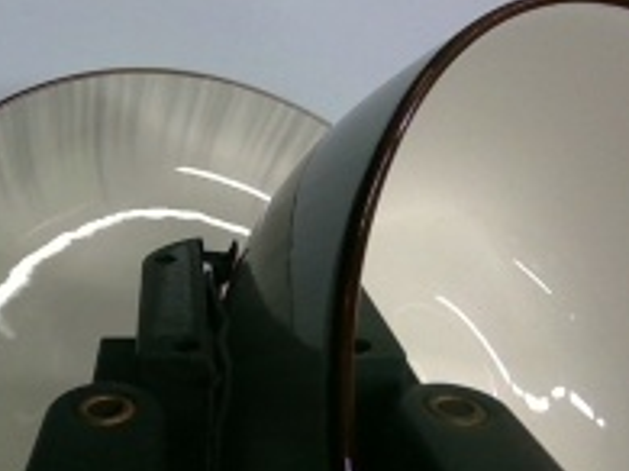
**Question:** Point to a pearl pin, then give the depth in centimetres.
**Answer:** I don't see the pearl pin anywhere in the frame.

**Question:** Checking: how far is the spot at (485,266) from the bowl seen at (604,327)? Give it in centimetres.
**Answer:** Between the spot at (485,266) and the bowl seen at (604,327), the distance is 3.2 centimetres.

